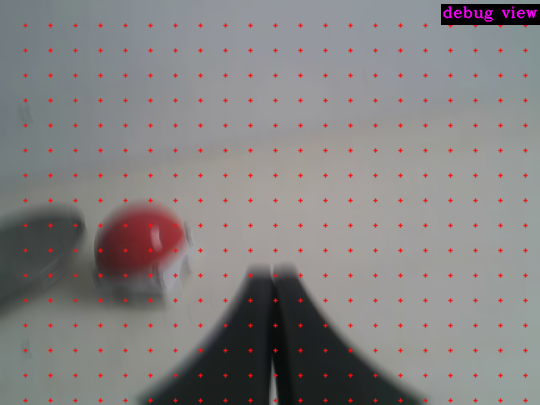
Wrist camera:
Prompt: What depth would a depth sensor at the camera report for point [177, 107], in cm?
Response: 68.5 centimetres

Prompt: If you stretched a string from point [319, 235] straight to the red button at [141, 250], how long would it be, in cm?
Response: 18.8 centimetres

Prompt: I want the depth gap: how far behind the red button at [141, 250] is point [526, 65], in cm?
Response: 24.3 centimetres

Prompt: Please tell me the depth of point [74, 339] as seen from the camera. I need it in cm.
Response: 39.7 centimetres

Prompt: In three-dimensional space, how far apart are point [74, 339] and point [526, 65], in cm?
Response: 71.4 centimetres

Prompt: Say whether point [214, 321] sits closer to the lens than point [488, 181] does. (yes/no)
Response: yes

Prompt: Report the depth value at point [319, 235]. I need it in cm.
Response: 46.1 centimetres

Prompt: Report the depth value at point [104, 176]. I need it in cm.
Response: 72.4 centimetres

